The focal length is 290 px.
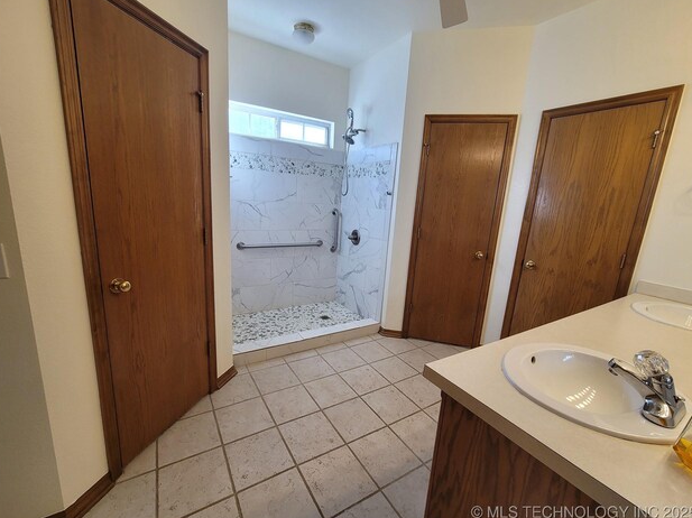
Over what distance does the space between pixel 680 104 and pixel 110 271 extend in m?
2.93

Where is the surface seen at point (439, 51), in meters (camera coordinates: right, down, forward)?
(0.74, -1.66, 2.34)

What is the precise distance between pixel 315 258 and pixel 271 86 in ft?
6.04

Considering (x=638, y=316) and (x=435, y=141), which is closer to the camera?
(x=638, y=316)

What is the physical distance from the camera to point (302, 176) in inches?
125

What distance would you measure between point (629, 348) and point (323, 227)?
2822mm

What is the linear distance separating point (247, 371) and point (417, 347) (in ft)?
4.93

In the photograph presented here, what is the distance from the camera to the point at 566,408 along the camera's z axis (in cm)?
69

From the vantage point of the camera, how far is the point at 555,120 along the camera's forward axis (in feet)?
6.89

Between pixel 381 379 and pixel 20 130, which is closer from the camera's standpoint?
pixel 20 130

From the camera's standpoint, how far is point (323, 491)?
1.32 meters

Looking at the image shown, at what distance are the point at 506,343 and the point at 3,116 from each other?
67.1 inches

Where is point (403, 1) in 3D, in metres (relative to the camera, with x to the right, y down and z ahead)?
(0.39, -1.77, 2.01)

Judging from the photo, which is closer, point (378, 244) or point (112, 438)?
point (112, 438)

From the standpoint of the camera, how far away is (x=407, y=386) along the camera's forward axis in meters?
2.12

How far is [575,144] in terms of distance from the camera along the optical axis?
201 cm

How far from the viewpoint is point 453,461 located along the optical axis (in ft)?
2.75

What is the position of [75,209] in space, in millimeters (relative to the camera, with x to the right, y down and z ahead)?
(-989, -182, 1054)

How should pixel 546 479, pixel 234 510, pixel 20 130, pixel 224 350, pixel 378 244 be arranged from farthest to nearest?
pixel 378 244 → pixel 224 350 → pixel 234 510 → pixel 20 130 → pixel 546 479

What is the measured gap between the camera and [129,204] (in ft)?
4.09

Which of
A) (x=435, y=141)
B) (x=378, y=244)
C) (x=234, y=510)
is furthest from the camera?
(x=378, y=244)

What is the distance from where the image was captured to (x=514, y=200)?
2371mm

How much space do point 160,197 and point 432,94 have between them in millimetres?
2170
